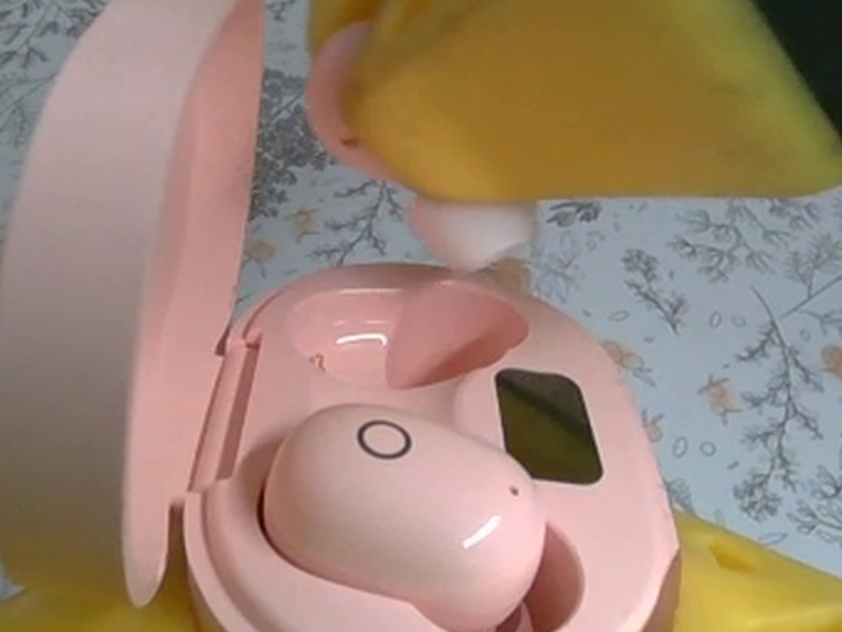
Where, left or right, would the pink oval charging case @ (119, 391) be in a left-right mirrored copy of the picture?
right

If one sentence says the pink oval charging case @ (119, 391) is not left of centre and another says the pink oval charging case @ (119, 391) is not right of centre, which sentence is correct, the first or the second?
the second

